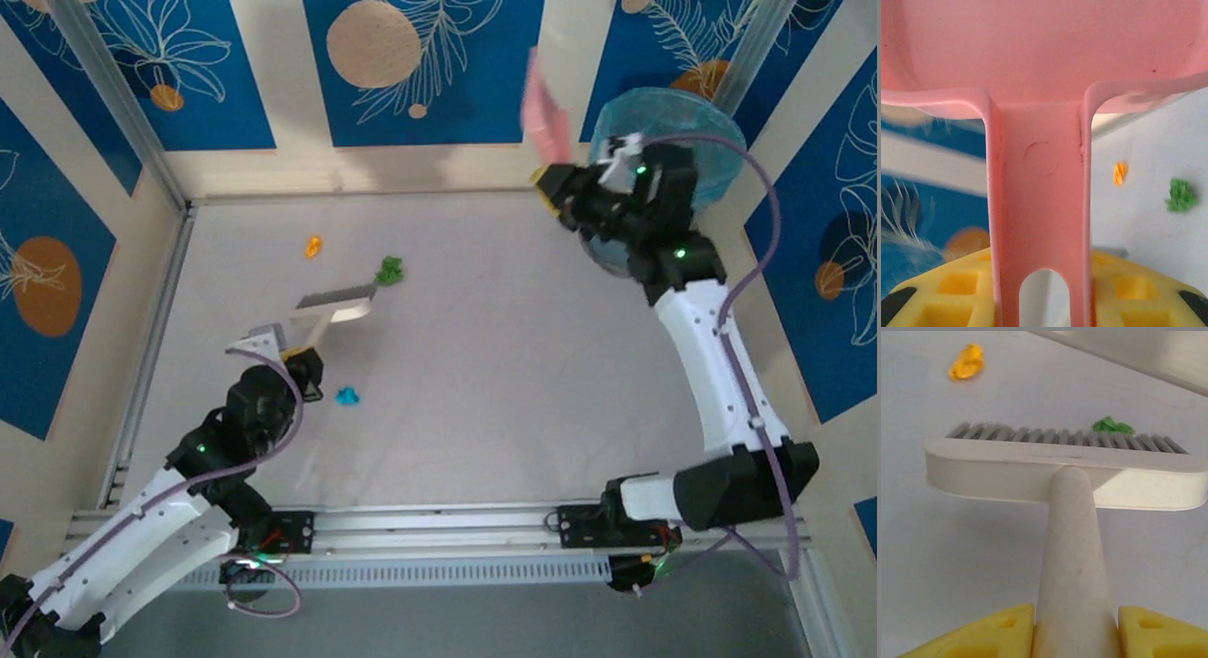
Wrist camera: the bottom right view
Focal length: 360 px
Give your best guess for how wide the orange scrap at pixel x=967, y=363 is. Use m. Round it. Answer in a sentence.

The orange scrap at pixel x=967, y=363 measures 0.03 m across.

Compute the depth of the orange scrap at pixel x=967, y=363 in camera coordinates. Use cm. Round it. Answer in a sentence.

The camera sees the orange scrap at pixel x=967, y=363 at a depth of 41 cm.

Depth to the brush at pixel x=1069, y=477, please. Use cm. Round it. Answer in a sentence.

The brush at pixel x=1069, y=477 sits 16 cm from the camera.

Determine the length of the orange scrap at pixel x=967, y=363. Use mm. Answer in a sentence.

Based on the photo, the length of the orange scrap at pixel x=967, y=363 is estimated at 51 mm.

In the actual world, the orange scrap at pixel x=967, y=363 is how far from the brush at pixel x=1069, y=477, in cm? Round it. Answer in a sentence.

The segment joining the orange scrap at pixel x=967, y=363 and the brush at pixel x=1069, y=477 has a length of 31 cm.

